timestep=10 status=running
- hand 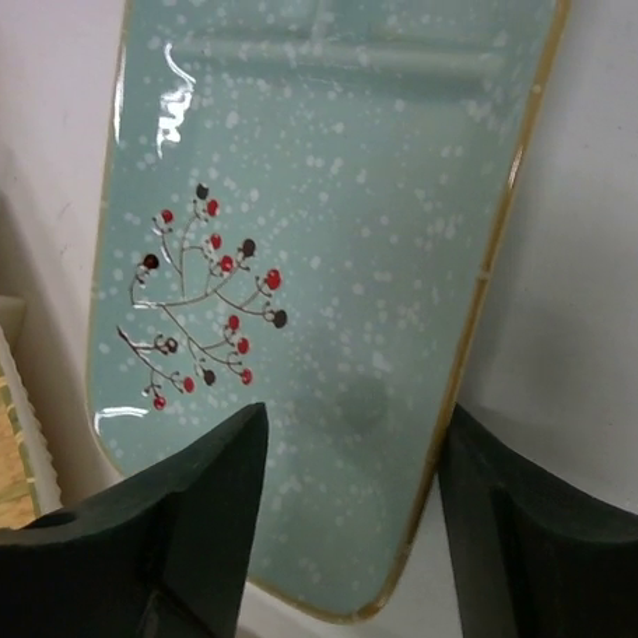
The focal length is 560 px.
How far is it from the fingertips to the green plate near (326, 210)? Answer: About 2.3 inches straight-line.
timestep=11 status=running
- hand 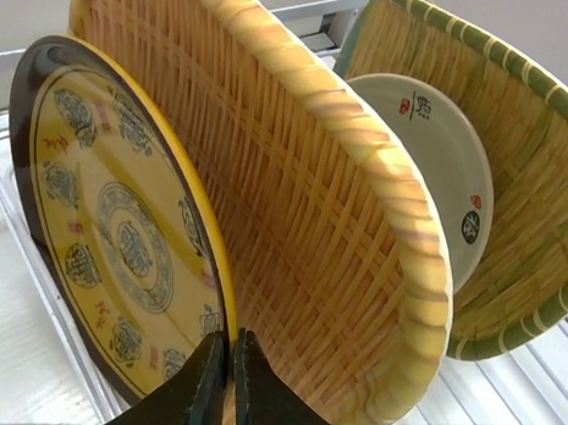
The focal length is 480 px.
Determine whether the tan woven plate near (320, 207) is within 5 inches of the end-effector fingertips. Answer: Yep.
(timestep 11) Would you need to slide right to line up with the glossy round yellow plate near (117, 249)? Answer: Nope.
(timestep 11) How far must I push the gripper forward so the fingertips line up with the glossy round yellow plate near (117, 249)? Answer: 2.5 inches from the fingertips.
